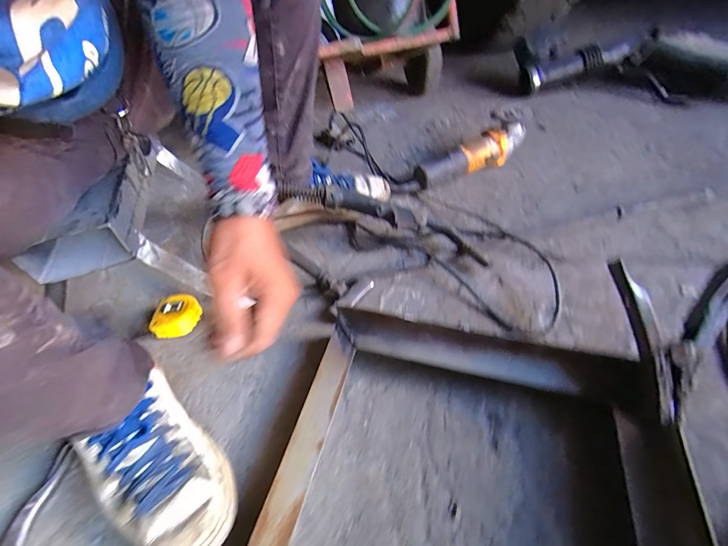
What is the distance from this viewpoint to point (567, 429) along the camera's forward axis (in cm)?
37.4

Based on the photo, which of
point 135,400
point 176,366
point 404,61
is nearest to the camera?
point 135,400

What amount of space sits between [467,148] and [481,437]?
1.824ft

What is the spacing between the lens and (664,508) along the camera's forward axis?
0.315m

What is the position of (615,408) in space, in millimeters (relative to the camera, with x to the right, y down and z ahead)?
(259, 140, 361)

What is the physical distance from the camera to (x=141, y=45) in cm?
37.6

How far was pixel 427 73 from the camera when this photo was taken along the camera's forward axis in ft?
3.455

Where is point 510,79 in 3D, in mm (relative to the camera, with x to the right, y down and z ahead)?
(489, -646, 1168)

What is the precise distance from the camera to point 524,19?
1166 mm

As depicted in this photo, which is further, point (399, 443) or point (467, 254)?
point (467, 254)

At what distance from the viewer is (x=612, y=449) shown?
0.352 metres

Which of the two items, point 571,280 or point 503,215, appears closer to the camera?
point 571,280

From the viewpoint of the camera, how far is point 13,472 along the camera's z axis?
0.411m

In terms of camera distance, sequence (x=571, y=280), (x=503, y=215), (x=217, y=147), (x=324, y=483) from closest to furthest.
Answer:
(x=217, y=147) → (x=324, y=483) → (x=571, y=280) → (x=503, y=215)

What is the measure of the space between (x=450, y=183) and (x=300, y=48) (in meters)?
0.400

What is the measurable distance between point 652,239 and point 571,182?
197mm

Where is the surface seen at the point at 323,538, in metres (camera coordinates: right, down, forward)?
(-0.041, 0.267, 0.351)

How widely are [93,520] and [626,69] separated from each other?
5.126 feet

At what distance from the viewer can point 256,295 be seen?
277 millimetres

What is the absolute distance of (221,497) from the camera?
353 millimetres

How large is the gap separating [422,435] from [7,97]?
0.451 m

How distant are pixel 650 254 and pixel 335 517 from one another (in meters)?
0.638

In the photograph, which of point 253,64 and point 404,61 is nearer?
point 253,64
